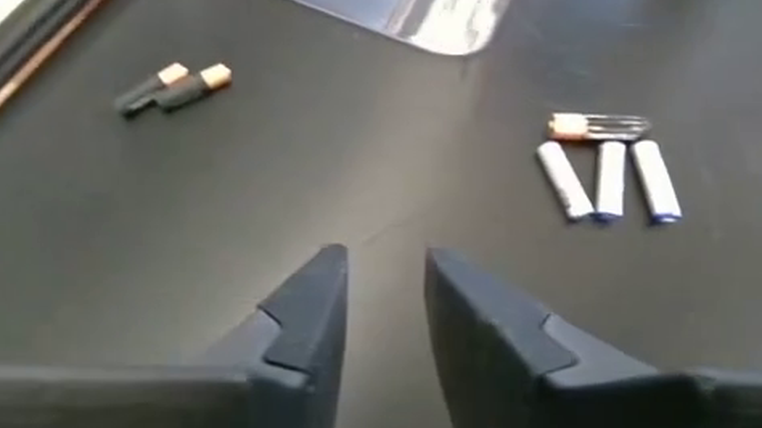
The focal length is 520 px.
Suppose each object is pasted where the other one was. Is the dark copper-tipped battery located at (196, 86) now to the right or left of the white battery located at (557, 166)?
right

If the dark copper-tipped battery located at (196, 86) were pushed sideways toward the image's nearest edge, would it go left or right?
left

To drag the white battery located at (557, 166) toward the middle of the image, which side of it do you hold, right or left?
left

